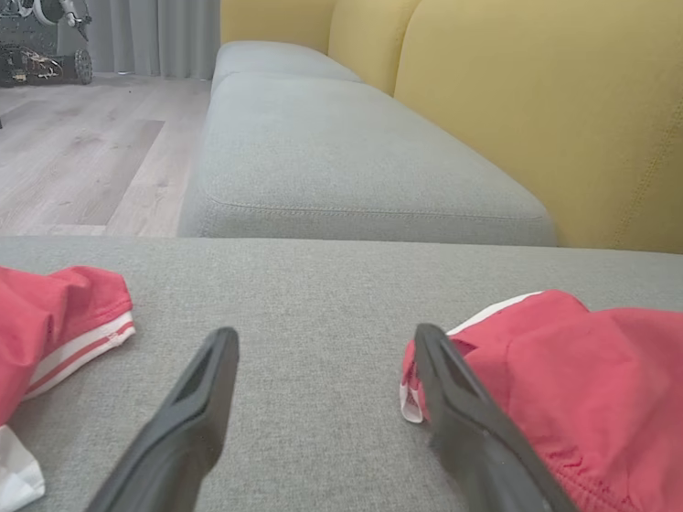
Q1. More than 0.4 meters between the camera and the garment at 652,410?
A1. no

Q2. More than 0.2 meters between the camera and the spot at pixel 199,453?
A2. no

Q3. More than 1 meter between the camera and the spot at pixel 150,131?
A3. yes

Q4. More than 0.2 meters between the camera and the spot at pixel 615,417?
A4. no

